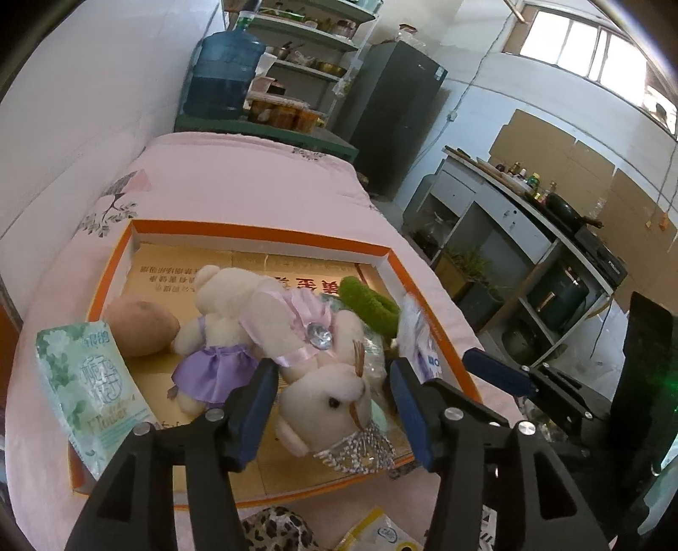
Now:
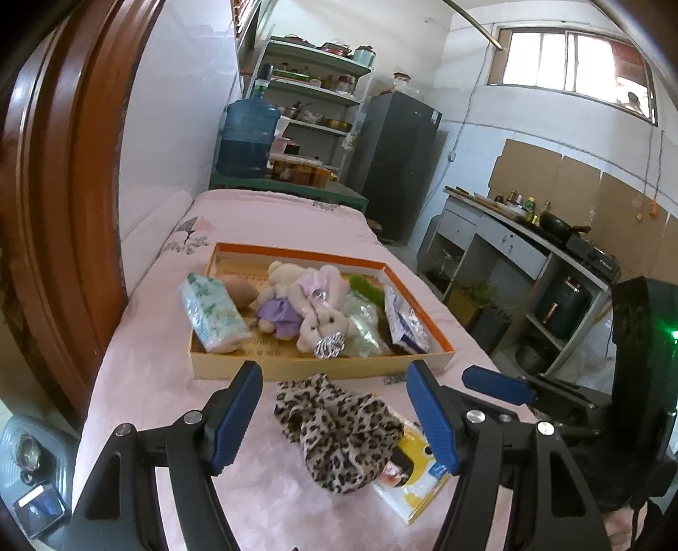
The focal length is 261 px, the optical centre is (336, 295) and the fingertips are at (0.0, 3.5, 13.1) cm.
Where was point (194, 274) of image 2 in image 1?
[46, 333]
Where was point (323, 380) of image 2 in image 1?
out of view
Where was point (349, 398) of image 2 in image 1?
out of view
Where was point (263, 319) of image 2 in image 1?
[183, 392]
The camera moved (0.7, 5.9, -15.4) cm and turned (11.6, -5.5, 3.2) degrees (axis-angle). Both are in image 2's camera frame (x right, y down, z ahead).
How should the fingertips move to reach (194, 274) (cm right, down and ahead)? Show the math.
In image 1: (46, 333)
Lens distortion: too large to triangulate
Depth by eye ≈ 22.1 cm
Right of the camera ≈ -13.5 cm
Down from the camera ≈ -2.0 cm
From the fingertips = (right, down, depth) − fingertips = (-13.5, -2.0, 22.1) − (0.0, 3.5, 13.1) = (-13.5, -5.5, 9.0) cm
Between the fingers? no
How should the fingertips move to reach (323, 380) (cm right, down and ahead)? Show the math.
In image 1: out of view, so can't triangulate
Depth by eye ≈ 20.7 cm
Right of the camera ≈ -1.0 cm
Down from the camera ≈ 7.0 cm
From the fingertips = (right, down, depth) − fingertips = (-1.0, 7.0, 20.7) − (0.0, 3.5, 13.1) = (-1.0, 3.5, 7.6) cm
Between the fingers? no
